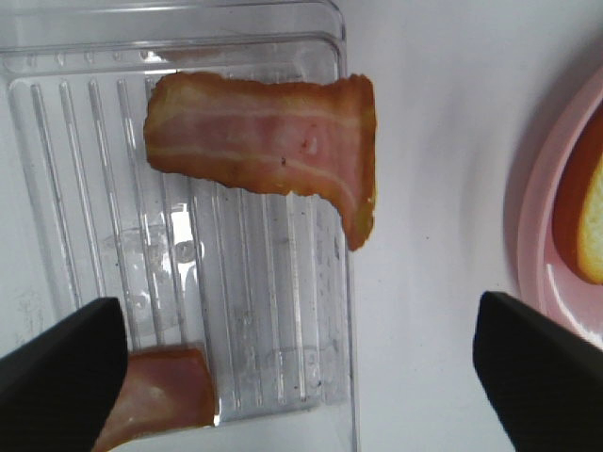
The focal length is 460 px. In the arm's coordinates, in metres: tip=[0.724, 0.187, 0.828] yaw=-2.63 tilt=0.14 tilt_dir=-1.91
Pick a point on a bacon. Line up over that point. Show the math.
Bacon: pixel (166, 395)
Going straight down, the gripper lands at: (273, 216)
Gap right in the picture ≈ -0.050 m
Gap up in the picture ≈ -0.084 m
Picture right, in the arm's axes = (cos(yaw), sin(yaw)) = (cos(-2.63), sin(-2.63)) = (-0.872, -0.490)
Picture up, in the arm's axes = (-sin(yaw), cos(yaw)) = (0.490, -0.872)
Move = gap right × picture right + gap up × picture up = -0.050 × (-0.872, -0.490) + (-0.084) × (0.490, -0.872) = (0.002, 0.098) m
New position = tip + move = (0.724, 0.187) + (0.002, 0.098) = (0.726, 0.285) m
Distance to move = √(0.002² + 0.098²) = 0.098 m
Lined up already (within 0.02 m)? 0.098 ≥ 0.02, so no
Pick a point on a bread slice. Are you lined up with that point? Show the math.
Bread slice: pixel (578, 201)
Going straight down, the gripper lands at: (273, 216)
Gap right in the picture ≈ 0.139 m
Gap up in the picture ≈ 0.010 m
Picture right, in the arm's axes = (cos(yaw), sin(yaw)) = (cos(-2.63), sin(-2.63)) = (-0.872, -0.490)
Picture up, in the arm's axes = (-sin(yaw), cos(yaw)) = (0.490, -0.872)
Move = gap right × picture right + gap up × picture up = 0.139 × (-0.872, -0.490) + 0.010 × (0.490, -0.872) = (-0.116, -0.077) m
New position = tip + move = (0.724, 0.187) + (-0.116, -0.077) = (0.608, 0.110) m
Distance to move = √((-0.116)² + (-0.077)²) = 0.139 m
Lined up (within 0.02 m)? 0.139 ≥ 0.02, so no
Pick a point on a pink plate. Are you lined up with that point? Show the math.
Pink plate: pixel (551, 289)
Going straight down, the gripper lands at: (273, 216)
Gap right in the picture ≈ 0.141 m
Gap up in the picture ≈ -0.038 m
Picture right, in the arm's axes = (cos(yaw), sin(yaw)) = (cos(-2.63), sin(-2.63)) = (-0.872, -0.490)
Picture up, in the arm's axes = (-sin(yaw), cos(yaw)) = (0.490, -0.872)
Move = gap right × picture right + gap up × picture up = 0.141 × (-0.872, -0.490) + (-0.038) × (0.490, -0.872) = (-0.142, -0.036) m
New position = tip + move = (0.724, 0.187) + (-0.142, -0.036) = (0.582, 0.151) m
Distance to move = √((-0.142)² + (-0.036)²) = 0.146 m
Lined up (within 0.02 m)? 0.146 ≥ 0.02, so no
